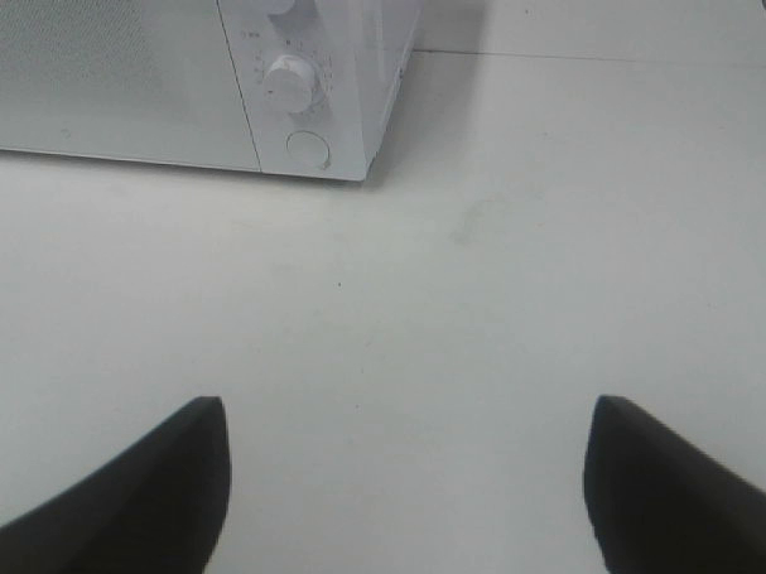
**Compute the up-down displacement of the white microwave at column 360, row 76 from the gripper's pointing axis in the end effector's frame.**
Up by 2 inches.

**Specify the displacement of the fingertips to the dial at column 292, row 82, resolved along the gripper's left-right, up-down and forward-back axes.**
Left by 3 inches, up by 2 inches, forward by 15 inches.

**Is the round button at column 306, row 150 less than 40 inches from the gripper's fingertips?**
Yes.

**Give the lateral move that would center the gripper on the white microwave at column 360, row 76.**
Left by 1 inch.

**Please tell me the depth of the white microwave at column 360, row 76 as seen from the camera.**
19 inches.

